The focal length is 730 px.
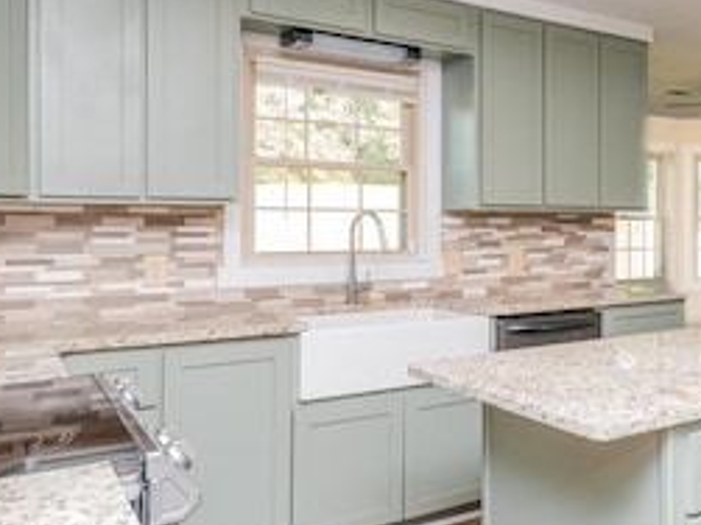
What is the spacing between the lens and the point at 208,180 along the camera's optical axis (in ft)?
9.59

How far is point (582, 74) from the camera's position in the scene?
368 cm

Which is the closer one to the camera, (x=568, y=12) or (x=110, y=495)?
(x=110, y=495)

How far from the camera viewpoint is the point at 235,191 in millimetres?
2939

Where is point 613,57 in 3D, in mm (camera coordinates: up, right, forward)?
(1132, 1449, 3763)

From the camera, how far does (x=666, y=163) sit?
6.52 metres

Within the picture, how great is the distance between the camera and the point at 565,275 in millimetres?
4027

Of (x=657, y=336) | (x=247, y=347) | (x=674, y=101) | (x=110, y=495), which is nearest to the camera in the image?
(x=110, y=495)

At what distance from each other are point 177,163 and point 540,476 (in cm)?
178

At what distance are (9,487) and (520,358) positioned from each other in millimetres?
1192

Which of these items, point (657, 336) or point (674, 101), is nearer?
point (657, 336)

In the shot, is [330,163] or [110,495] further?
[330,163]

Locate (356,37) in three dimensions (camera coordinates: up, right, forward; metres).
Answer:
(0.99, 0.05, 3.22)

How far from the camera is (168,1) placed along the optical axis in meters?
2.83

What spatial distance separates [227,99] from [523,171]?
4.77ft

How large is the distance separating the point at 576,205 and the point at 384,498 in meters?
1.79

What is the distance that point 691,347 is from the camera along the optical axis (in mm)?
1989

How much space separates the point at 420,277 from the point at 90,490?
8.43 ft

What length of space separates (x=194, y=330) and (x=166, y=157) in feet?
2.17

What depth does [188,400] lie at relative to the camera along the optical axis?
262 cm

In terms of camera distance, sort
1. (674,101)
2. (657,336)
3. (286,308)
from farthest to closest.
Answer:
(674,101)
(286,308)
(657,336)

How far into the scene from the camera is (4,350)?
2.38 metres

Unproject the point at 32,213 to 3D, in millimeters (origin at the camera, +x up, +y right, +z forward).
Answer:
(189, -1090, 2910)
